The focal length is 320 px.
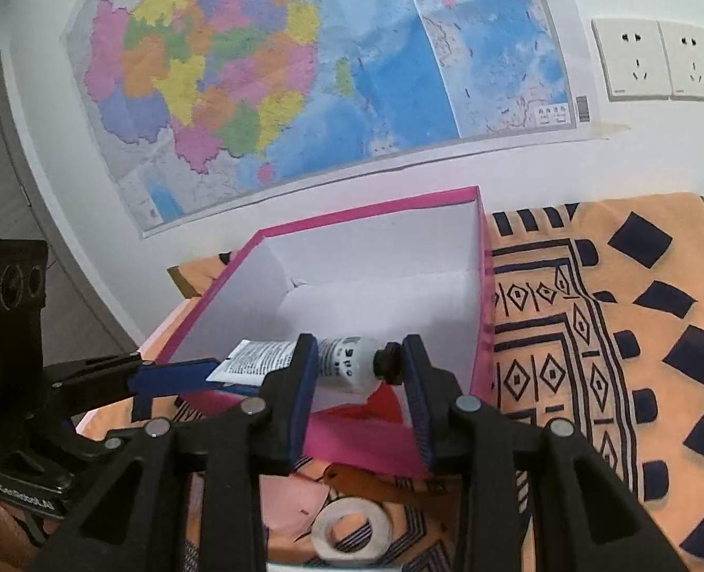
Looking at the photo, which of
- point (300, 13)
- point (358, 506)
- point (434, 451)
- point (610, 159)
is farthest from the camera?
point (300, 13)

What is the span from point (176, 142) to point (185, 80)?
123 millimetres

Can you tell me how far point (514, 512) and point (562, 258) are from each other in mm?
323

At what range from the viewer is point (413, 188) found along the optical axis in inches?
14.51

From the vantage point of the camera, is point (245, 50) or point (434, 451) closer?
point (434, 451)

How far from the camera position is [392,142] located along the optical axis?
1.112 feet

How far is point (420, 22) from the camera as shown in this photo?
23.5 cm

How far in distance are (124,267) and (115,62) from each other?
0.721 metres

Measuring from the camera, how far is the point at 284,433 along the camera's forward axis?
0.244 ft

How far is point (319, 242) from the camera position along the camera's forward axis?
401 millimetres

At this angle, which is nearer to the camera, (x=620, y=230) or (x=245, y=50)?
(x=620, y=230)

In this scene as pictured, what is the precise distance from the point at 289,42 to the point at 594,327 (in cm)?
44.9

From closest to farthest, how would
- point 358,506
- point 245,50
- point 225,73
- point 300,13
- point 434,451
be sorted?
point 434,451, point 358,506, point 300,13, point 245,50, point 225,73

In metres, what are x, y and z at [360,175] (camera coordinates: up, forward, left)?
(0.138, 0.387, -0.010)

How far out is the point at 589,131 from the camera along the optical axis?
0.772 ft

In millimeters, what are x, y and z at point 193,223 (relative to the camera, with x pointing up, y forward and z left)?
(122, 584, 320)

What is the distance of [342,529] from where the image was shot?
0.631 feet

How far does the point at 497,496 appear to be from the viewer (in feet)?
0.160

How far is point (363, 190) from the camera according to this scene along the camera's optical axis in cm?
39.7

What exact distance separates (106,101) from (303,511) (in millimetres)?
799

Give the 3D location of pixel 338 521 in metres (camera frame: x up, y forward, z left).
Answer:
(-0.182, 0.199, 0.011)

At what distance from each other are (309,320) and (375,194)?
180 millimetres

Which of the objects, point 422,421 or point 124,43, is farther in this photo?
point 124,43
